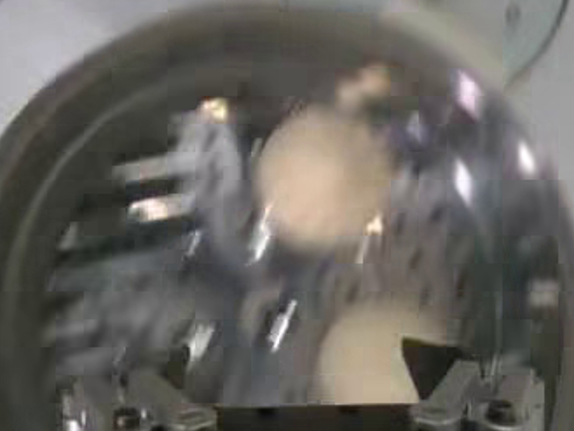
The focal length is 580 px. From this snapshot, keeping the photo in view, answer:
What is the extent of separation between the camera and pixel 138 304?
31.4 cm

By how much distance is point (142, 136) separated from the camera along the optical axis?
320 millimetres

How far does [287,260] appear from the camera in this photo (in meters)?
0.324

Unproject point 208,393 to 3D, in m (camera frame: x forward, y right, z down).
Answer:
(0.313, -0.043, 0.098)

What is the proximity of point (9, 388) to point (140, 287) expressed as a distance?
0.268 feet

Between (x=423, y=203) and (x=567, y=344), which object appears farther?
(x=423, y=203)

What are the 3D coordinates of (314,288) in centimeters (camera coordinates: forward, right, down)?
(32.4, 1.5, 4.1)

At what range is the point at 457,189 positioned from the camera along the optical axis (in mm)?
322

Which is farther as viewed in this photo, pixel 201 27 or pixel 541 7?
pixel 541 7

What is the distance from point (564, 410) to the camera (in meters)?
0.275

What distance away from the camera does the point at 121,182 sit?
0.319m

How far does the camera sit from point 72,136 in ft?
0.944

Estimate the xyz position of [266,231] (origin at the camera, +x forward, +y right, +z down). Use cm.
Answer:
(32.5, -1.2, 0.9)

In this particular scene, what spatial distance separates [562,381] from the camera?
0.275m

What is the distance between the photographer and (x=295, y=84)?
32.1cm

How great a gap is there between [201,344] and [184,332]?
1.2cm

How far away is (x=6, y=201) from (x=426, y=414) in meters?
0.207

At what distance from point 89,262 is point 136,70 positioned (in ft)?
0.352

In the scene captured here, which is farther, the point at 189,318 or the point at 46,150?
the point at 189,318

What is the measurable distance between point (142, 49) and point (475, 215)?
0.646 feet

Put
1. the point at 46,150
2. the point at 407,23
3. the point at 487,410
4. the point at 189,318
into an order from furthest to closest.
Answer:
the point at 407,23 > the point at 189,318 > the point at 46,150 > the point at 487,410

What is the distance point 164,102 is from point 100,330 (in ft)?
0.422

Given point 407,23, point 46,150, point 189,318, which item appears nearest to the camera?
point 46,150
